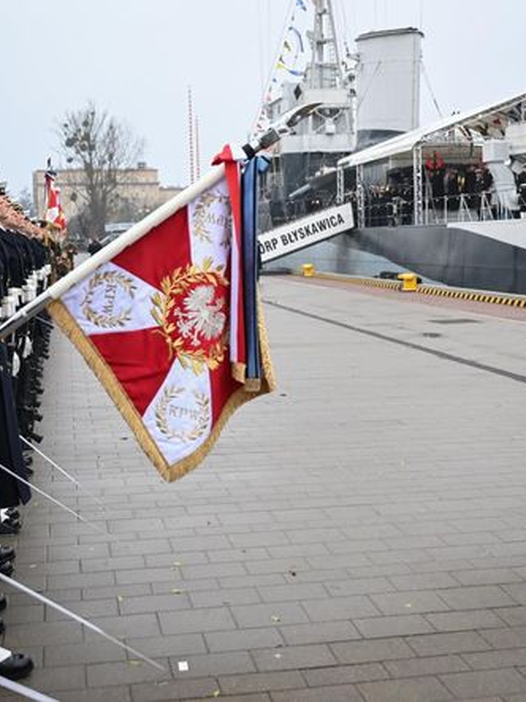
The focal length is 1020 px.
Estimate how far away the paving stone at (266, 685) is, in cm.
397.7
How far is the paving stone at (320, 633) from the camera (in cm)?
445.3
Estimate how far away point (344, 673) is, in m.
4.04
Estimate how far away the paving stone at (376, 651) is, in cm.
426.2
